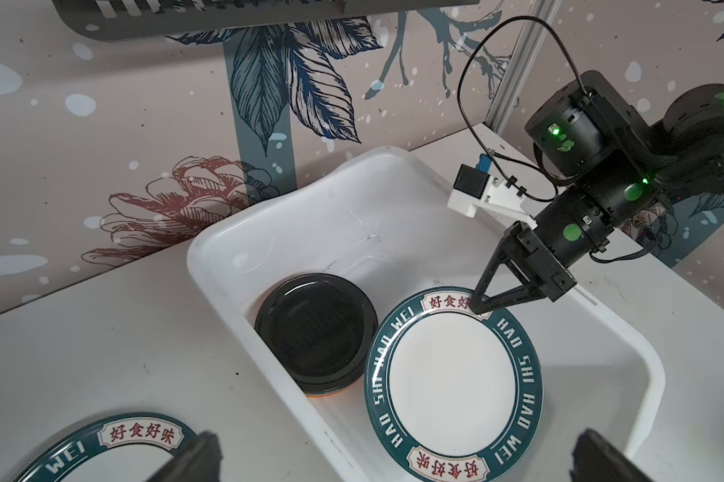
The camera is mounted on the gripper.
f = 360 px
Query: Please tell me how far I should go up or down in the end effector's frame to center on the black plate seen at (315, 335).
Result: Down 21cm.
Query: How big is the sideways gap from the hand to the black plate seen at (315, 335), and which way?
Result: Left 10cm.
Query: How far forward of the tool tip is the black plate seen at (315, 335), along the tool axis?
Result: 29cm.
